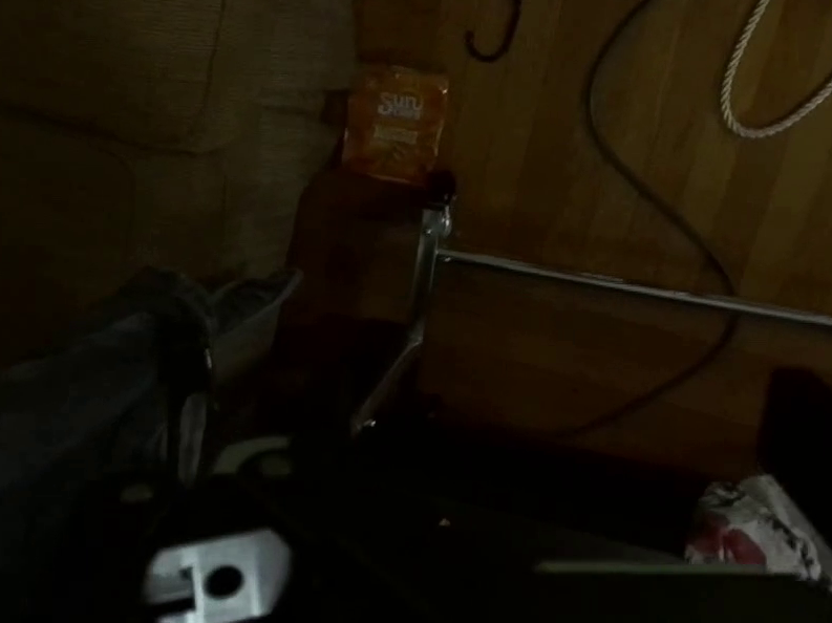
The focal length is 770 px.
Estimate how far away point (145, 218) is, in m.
0.69
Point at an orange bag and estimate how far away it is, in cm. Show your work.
Pixel: (397, 127)
Endpoints: (384, 180), (404, 67)
Span in the image = √((404 - 384)² + (180 - 67)²) = 115 px
Physical span ≈ 14.8 cm
Distance = focal length · physical span / span in the image = 770 · 14.8 / 115 = 99.1 cm
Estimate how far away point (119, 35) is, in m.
0.60
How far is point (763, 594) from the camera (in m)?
0.09
